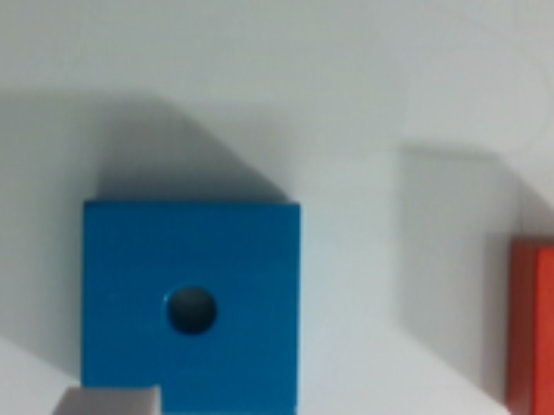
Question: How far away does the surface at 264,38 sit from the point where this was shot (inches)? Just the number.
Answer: 12.9

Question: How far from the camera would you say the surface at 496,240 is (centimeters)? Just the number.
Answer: 34.0

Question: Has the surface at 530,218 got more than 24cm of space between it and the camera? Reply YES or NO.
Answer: YES

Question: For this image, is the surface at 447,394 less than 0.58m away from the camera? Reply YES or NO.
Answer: YES

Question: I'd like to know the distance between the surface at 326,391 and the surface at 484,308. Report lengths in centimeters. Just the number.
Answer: 6.2

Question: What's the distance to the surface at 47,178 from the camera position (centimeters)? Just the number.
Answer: 32.7

